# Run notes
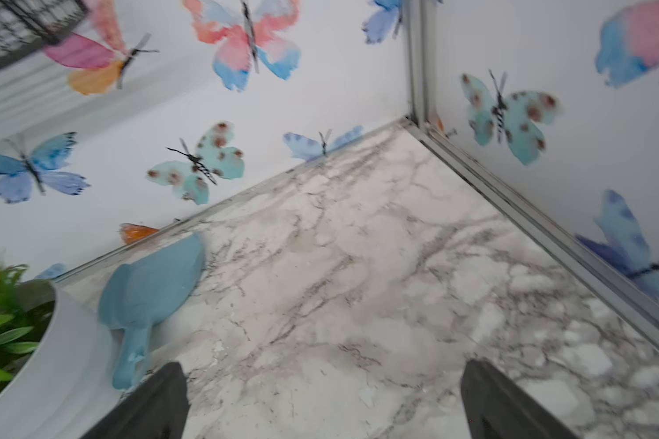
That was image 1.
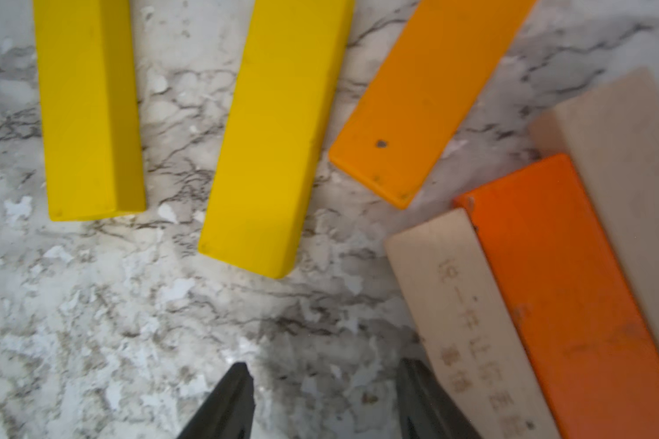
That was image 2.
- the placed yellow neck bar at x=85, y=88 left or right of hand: left
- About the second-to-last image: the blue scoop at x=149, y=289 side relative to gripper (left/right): left
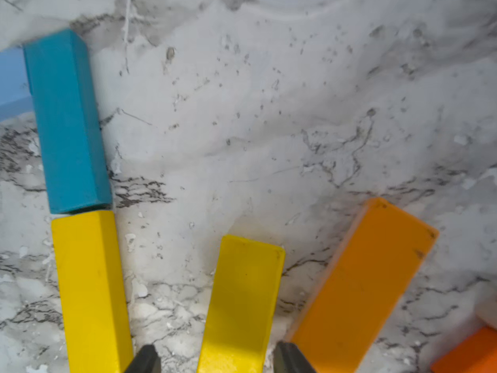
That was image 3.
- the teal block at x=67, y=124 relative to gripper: left: 78 mm / up: 63 mm / forward: 83 mm
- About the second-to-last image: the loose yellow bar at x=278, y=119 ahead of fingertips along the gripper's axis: 36 mm
